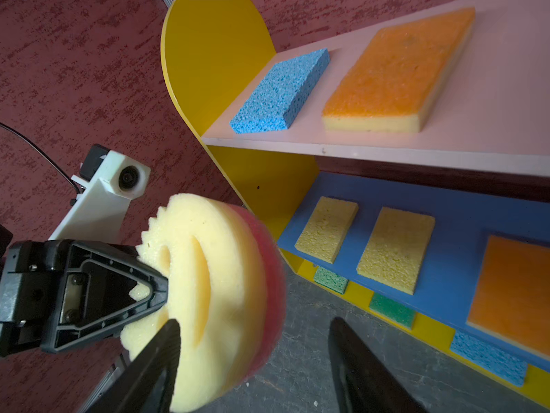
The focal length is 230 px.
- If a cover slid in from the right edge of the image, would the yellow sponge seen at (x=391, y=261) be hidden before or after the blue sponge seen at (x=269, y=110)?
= before
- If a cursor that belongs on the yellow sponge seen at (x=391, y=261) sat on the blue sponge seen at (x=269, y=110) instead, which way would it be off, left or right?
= left
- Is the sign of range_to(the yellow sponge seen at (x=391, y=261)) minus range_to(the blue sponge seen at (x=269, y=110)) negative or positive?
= positive
